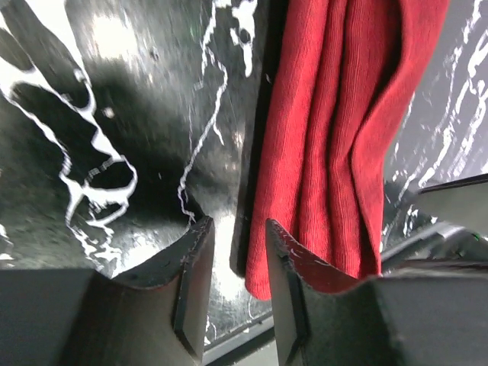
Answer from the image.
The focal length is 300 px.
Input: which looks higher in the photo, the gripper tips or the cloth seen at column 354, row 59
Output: the cloth seen at column 354, row 59
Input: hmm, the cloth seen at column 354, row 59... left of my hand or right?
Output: right
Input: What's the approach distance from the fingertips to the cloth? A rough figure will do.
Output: 43 mm
